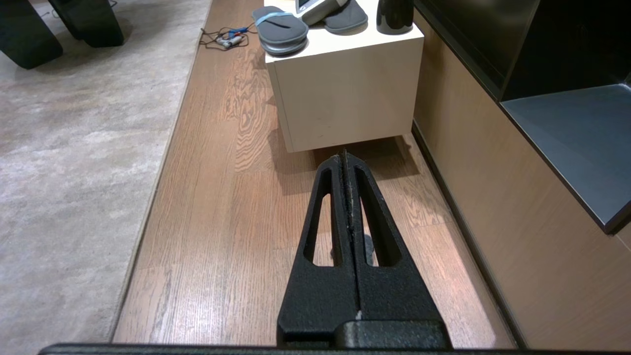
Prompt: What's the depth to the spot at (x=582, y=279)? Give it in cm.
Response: It's about 44.5cm away.

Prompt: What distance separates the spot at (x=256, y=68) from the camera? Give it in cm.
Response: Approximately 151.3cm.

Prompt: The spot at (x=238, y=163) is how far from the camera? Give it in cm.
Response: It's roughly 108.9cm from the lens.

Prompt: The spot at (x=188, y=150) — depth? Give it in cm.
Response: Depth: 116.9cm.

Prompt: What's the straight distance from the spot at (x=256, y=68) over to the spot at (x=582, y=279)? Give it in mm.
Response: Straight line: 1416mm.

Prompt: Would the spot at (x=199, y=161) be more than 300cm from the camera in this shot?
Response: No

